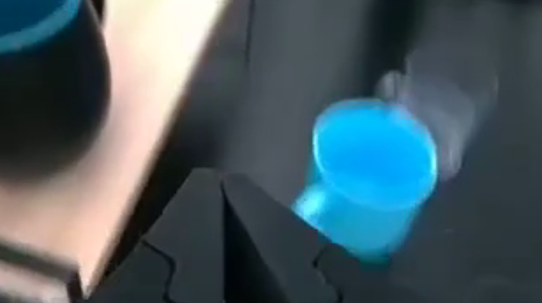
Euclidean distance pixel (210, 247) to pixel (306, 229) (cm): 1.4
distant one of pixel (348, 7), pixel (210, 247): pixel (348, 7)
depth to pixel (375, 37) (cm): 68.6
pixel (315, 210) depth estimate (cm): 42.4
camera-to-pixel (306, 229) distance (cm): 8.2
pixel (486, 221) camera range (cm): 52.4
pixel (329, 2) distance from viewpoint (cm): 73.1
